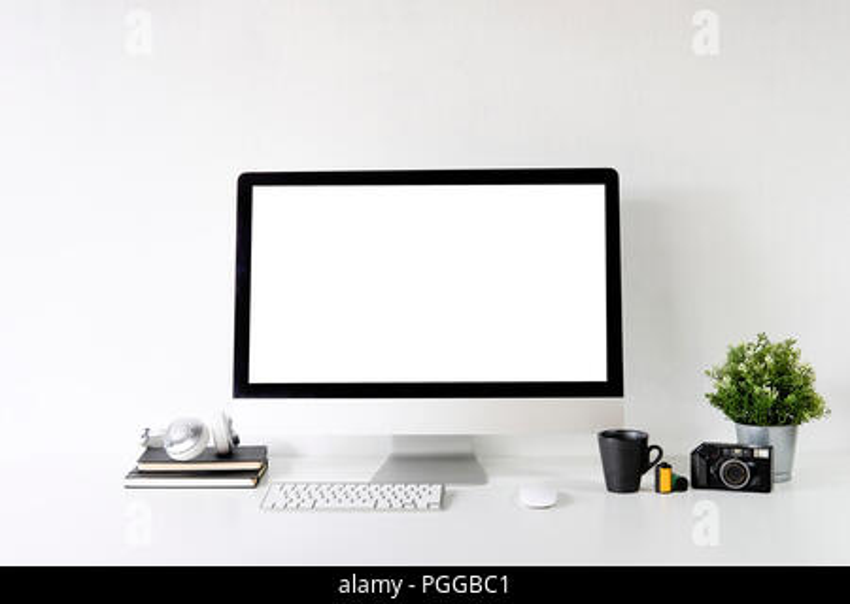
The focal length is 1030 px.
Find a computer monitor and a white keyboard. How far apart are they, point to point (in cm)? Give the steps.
Computer monitor: at (427, 293), depth ~ 170.7 cm
White keyboard: at (352, 497), depth ~ 156.3 cm
Offset in the image plane ~ 33.3 cm
Depth offset = 170.7 - 156.3 = 14.4 cm
Straight-line distance = sqrt(offset in the image plane**2 + depth offset**2) = sqrt(33.3**2 + 14.4**2) = 36.3 cm
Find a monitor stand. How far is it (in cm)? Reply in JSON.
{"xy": [431, 461], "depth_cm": 179.3}
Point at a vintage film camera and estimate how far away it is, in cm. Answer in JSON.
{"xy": [731, 467], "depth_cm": 161.9}
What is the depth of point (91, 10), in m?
1.942
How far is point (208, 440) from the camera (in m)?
1.753
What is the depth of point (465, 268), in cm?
170.9
